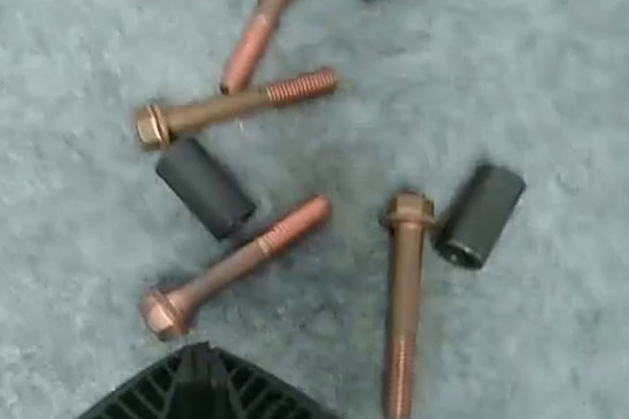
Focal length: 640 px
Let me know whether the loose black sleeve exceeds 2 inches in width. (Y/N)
N
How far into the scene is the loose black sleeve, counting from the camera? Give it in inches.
About 8.4 inches
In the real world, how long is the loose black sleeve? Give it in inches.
About 1.4 inches
